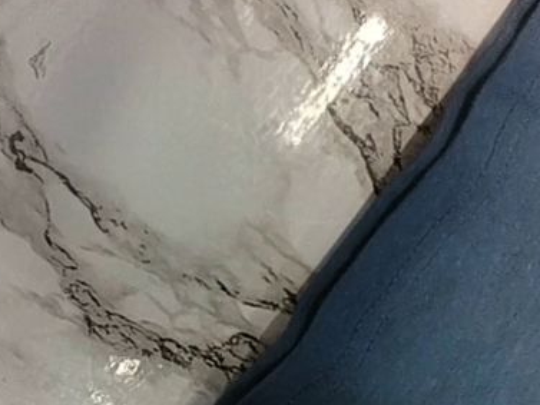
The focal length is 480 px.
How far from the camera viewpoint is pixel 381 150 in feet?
0.360

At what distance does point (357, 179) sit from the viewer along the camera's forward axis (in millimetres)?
110

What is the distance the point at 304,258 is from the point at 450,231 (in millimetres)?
38

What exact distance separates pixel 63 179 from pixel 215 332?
51mm

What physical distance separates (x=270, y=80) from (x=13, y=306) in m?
0.080

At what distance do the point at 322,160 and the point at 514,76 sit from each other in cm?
5.5

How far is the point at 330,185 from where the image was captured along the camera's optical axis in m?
0.109

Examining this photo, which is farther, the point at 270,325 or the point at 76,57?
the point at 270,325

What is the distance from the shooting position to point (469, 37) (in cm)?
10.6

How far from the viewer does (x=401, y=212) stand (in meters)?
0.112

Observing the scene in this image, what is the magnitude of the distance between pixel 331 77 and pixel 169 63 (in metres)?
0.035

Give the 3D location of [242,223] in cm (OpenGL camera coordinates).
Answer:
(-0.6, -0.5, -10.8)

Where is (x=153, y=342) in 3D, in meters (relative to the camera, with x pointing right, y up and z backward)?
(-0.028, -0.034, -0.111)

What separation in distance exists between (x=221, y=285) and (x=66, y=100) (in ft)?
0.179

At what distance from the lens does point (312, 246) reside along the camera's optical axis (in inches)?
4.42

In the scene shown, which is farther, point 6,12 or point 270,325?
point 270,325

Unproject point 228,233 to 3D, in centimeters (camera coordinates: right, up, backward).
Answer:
(-0.9, -0.7, -10.8)

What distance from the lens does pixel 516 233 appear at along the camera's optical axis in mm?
119

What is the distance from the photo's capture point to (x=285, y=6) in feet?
0.324

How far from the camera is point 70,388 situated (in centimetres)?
11.1

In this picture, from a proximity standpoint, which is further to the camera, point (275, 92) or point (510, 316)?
point (510, 316)
